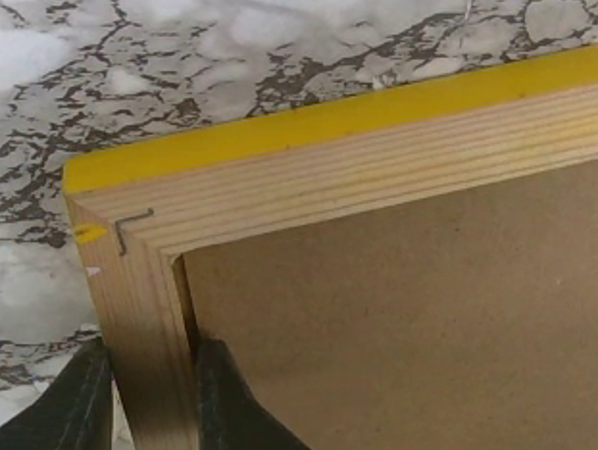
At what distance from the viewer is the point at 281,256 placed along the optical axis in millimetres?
144

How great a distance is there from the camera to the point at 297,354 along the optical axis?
154 millimetres

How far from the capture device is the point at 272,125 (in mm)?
139

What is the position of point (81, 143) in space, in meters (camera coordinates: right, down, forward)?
(-0.041, -0.015, 0.137)

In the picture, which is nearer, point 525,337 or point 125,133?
point 125,133

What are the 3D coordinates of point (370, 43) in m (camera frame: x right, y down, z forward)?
(0.013, -0.033, 0.144)

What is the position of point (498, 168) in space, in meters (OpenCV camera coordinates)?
(0.035, -0.010, 0.140)

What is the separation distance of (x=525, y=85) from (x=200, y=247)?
6.5 centimetres

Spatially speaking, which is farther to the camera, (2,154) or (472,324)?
(472,324)

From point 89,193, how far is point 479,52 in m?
0.08

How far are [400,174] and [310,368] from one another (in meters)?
0.05

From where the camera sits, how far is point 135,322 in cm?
13.3

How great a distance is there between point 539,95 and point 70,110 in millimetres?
83

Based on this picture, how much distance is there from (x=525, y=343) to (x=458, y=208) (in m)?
0.04

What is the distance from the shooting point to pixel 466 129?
5.39 inches

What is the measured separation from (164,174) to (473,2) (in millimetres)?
66

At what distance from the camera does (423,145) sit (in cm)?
13.6

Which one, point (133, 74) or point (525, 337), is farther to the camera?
point (525, 337)

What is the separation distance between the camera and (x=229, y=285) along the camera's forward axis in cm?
14.4

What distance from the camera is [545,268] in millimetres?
160

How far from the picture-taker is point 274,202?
0.431 feet
